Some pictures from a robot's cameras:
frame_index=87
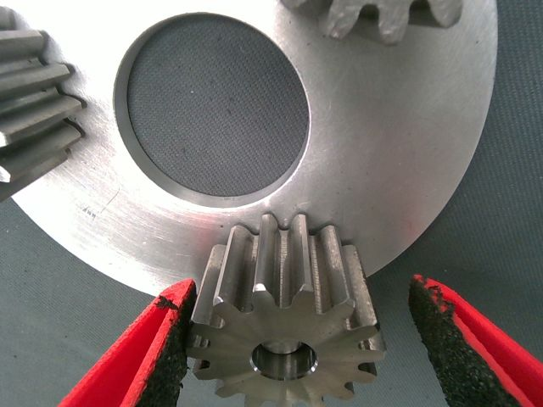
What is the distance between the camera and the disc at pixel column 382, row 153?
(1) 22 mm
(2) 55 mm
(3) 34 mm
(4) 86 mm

4

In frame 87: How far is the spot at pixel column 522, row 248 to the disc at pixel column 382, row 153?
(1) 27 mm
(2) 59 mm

2

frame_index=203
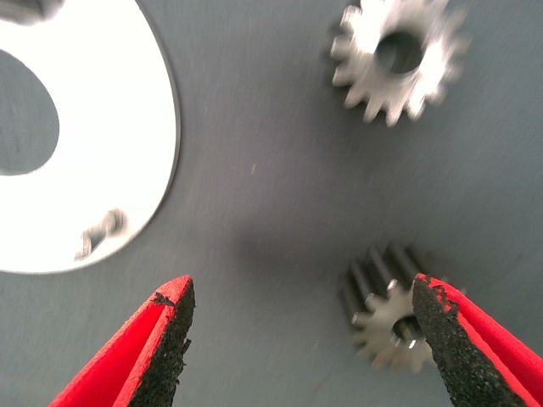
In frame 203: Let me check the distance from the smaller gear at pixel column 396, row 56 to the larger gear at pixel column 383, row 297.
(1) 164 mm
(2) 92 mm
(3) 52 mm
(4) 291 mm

2

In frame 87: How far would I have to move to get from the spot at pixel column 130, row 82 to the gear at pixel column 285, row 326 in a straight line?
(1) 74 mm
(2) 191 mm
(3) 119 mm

1

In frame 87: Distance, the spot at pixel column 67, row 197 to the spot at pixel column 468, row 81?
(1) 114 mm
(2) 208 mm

1

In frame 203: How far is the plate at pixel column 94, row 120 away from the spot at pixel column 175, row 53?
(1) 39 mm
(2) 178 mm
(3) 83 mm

1

